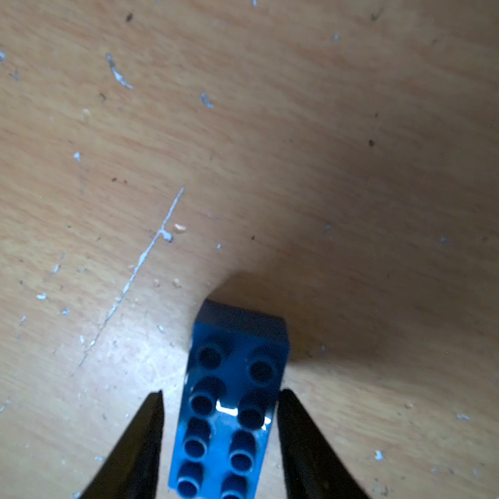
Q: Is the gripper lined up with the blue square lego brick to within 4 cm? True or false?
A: true
